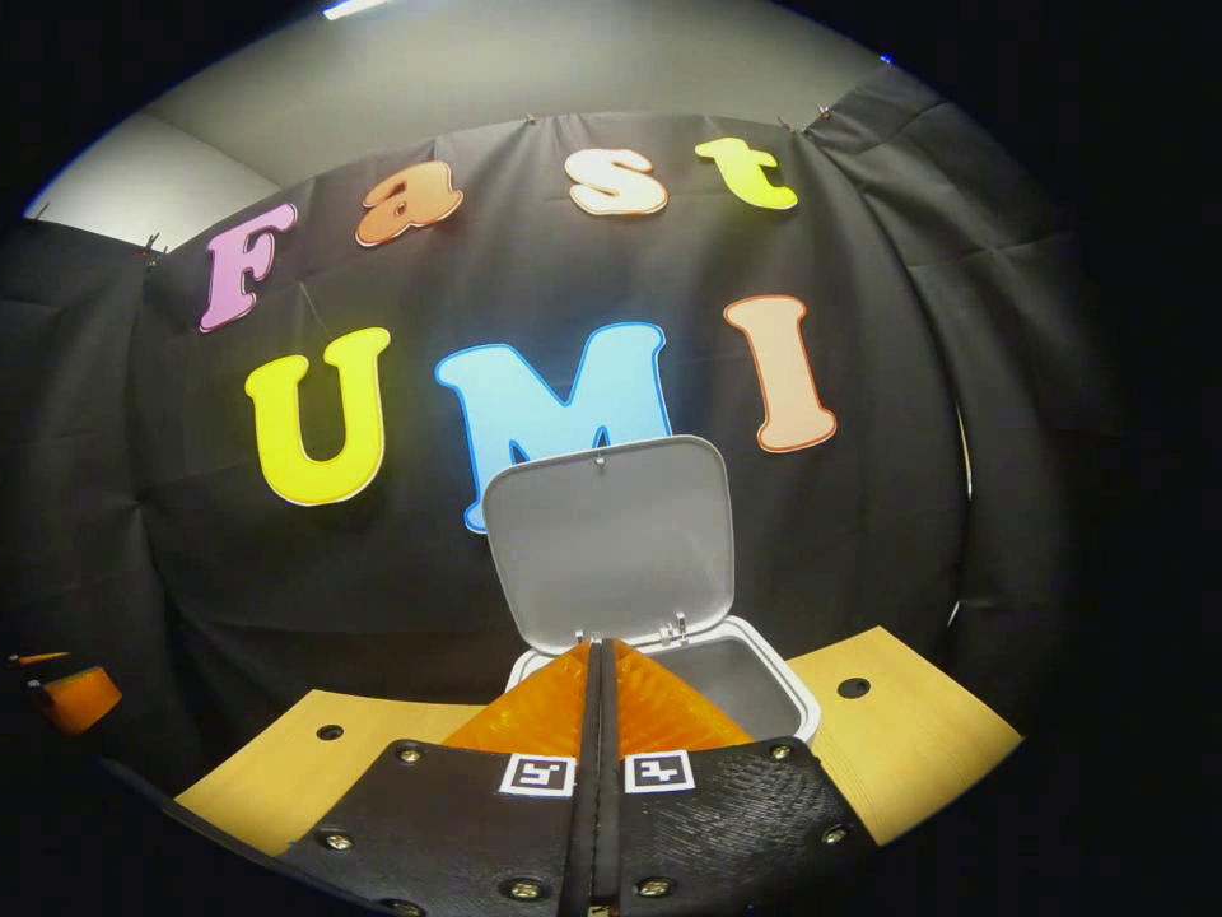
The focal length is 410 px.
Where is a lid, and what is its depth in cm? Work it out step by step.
Position in the image: (607, 517)
Edge pixels: (496, 566), (730, 526)
Apparent size = sqrt((730 - 496)^2 + (566 - 526)^2) = 237 px
True size: about 17.7 cm
Depth = focal length * true size / apparent size = 410 * 17.7 / 237 = 30.6 cm
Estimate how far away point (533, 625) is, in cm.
30.1
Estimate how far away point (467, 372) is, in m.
0.555
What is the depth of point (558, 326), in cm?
57.0
